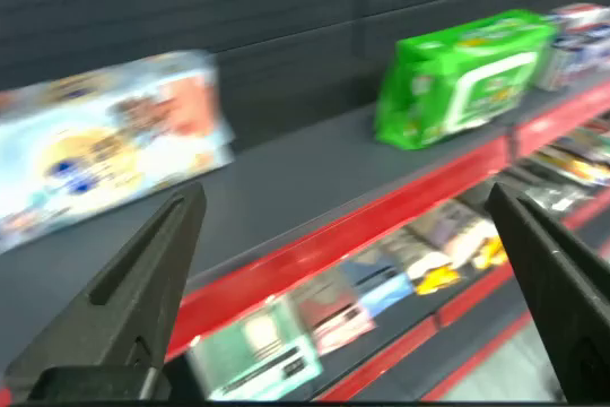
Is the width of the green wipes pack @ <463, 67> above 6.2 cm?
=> Yes
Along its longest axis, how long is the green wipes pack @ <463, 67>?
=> 0.188 m
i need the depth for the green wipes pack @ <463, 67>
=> 0.360 m
